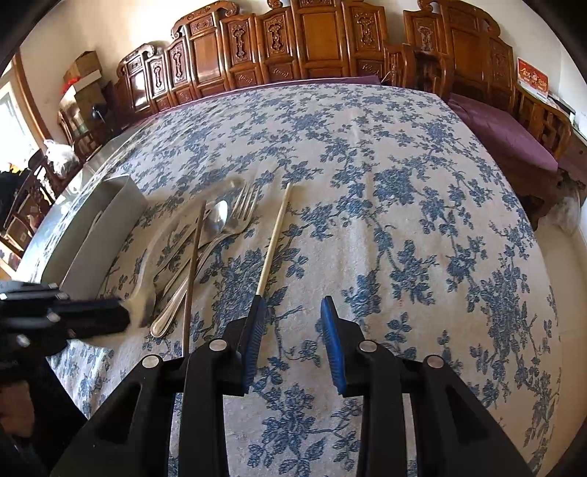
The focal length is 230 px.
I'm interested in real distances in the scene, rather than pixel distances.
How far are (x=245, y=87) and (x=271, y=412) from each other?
4.765 feet

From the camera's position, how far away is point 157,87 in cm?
112.9

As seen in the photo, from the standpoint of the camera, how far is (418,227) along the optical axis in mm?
188

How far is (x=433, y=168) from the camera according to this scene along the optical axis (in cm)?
23.5

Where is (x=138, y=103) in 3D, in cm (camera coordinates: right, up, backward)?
(-125.7, 118.0, -123.6)

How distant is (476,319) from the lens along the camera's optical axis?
0.128 m

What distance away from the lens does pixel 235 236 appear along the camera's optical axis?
217 millimetres

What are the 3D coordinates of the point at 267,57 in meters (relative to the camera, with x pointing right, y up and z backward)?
(-0.136, 1.058, -0.917)

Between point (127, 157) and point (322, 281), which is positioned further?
point (127, 157)

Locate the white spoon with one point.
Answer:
(141, 297)

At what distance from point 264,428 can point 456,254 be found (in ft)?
0.683

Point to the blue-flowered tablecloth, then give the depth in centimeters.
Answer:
[404, 220], 19.5 centimeters

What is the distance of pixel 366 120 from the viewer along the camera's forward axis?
0.329 meters

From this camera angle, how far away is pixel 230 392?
6.4cm

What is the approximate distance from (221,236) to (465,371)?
9.71 inches

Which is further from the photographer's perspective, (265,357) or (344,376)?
(265,357)

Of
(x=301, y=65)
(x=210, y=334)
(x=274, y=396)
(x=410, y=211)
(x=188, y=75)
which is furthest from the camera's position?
(x=188, y=75)

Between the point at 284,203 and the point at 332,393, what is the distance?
17.8 centimetres

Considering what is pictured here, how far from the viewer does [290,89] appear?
506 millimetres
